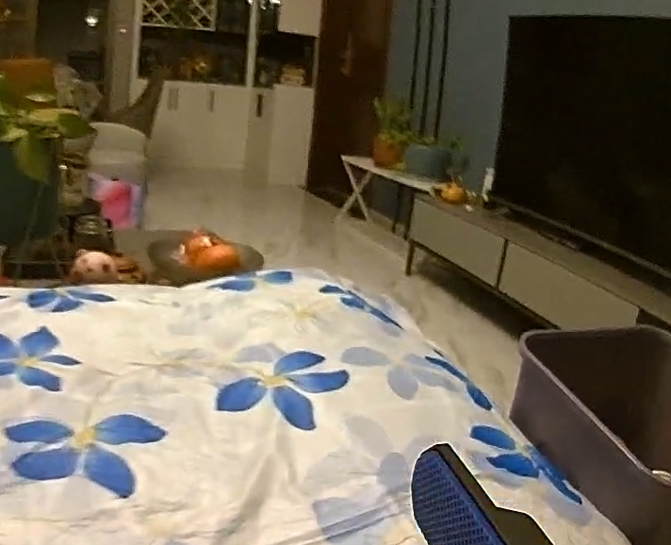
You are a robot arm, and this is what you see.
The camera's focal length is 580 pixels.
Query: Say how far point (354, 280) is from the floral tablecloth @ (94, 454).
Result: ~2.29 meters
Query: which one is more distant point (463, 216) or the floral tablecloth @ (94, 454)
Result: point (463, 216)
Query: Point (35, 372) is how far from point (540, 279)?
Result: ~1.81 meters
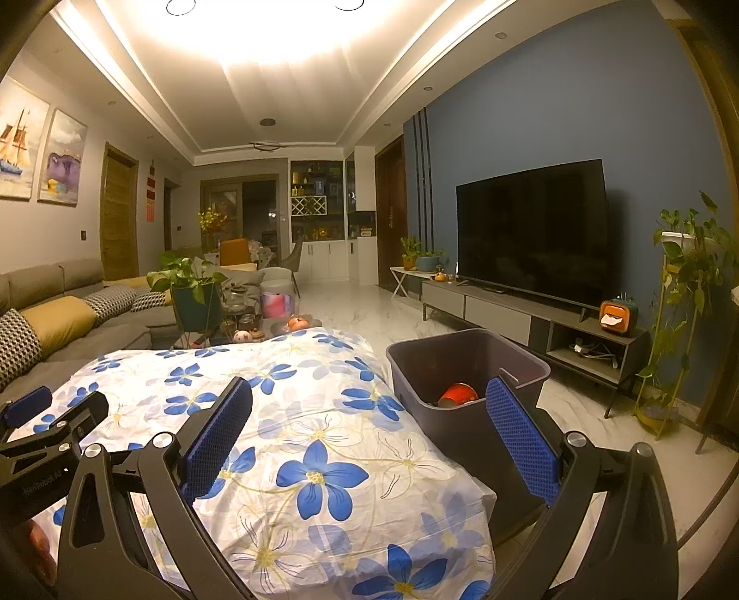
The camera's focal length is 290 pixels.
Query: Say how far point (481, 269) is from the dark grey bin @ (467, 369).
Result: ~1.82 meters
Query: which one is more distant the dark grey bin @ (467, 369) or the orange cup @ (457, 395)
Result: the dark grey bin
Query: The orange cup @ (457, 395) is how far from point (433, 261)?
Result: ~2.52 meters
